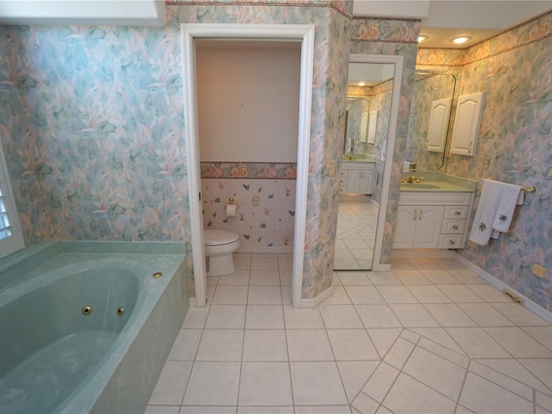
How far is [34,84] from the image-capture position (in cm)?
179

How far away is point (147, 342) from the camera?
56.5 inches

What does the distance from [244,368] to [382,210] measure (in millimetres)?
1894

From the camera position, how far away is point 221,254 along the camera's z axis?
8.70ft

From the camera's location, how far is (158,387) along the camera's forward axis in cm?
153

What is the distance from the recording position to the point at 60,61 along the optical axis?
1766mm

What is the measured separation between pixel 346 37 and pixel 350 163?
3.54ft

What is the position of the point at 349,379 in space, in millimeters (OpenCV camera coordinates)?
(437, 1027, 1608)

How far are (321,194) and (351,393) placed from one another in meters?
1.25

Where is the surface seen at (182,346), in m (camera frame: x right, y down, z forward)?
(-0.64, 0.95, 1.83)

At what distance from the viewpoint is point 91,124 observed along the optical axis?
1.88 meters

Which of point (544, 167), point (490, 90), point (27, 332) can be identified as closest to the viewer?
point (27, 332)

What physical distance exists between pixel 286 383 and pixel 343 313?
824 mm

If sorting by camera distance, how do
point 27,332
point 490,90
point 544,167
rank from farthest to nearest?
1. point 490,90
2. point 544,167
3. point 27,332

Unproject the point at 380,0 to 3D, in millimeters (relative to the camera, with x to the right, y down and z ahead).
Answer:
(849, -1679, 2196)

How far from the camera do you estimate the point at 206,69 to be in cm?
289

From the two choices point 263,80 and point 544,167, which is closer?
point 544,167

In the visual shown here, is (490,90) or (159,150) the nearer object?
(159,150)

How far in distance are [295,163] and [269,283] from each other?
4.48 ft

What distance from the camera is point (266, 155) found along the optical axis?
3.10 metres

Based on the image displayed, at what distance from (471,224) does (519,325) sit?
1143 mm

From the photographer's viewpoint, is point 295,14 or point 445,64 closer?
point 295,14

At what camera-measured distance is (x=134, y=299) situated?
1790 mm
